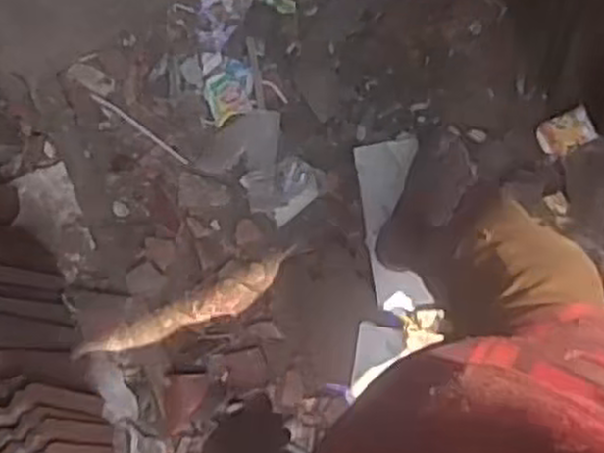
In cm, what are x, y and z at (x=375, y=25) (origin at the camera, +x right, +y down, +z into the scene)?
(13.7, -37.9, 146.0)

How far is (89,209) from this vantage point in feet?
5.002

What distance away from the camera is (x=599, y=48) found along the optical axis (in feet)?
3.665

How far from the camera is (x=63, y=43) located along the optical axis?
162.1 centimetres

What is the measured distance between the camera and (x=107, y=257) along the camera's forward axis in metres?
1.513

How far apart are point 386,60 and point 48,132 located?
0.671 m

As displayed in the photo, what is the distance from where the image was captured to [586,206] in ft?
4.424

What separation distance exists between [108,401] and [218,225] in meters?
0.400

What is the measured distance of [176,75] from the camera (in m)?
1.511

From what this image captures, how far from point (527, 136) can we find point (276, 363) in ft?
2.021

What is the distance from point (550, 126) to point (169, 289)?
0.754 metres

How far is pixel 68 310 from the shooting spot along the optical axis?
149.6cm

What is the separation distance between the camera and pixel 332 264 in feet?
4.786

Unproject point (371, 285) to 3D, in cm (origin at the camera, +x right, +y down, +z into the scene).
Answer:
(12.5, 10.5, 143.7)

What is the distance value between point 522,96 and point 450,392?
0.952m

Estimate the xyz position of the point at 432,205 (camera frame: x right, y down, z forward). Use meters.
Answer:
(0.210, -0.036, 1.271)

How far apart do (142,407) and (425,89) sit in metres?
0.797

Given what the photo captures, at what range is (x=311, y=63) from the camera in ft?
4.818
